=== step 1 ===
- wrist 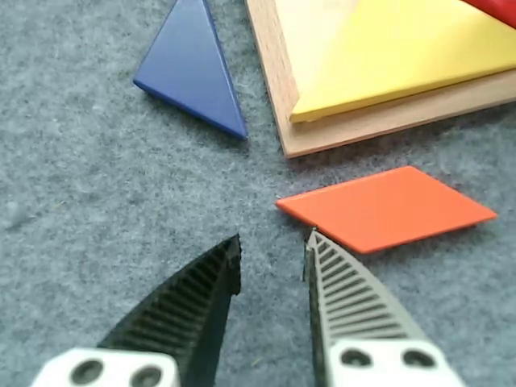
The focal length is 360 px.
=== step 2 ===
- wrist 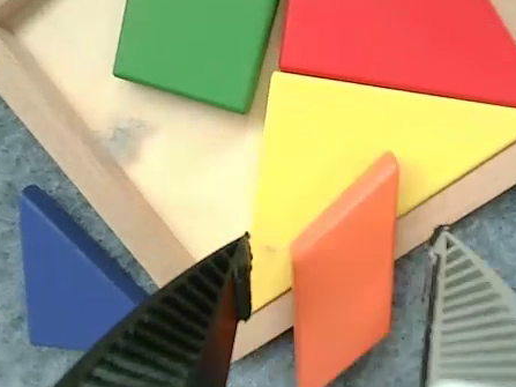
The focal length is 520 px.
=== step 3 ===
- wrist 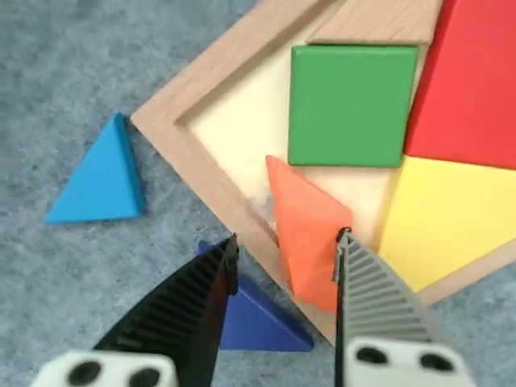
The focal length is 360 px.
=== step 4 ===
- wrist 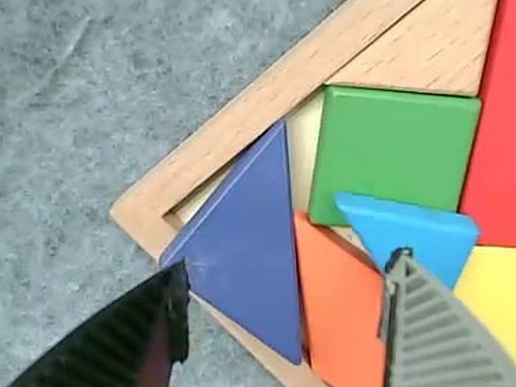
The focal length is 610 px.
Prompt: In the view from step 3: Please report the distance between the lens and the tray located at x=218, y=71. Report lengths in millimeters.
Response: around 105 millimeters

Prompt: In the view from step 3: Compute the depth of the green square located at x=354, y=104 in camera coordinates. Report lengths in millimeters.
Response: around 106 millimeters

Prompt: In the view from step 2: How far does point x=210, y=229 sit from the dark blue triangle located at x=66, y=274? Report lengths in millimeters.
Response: around 42 millimeters

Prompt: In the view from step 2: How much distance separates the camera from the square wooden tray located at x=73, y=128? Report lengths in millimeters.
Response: around 140 millimeters

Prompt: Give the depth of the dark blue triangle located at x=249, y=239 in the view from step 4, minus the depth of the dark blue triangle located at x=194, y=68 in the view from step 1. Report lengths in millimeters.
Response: 21 millimeters

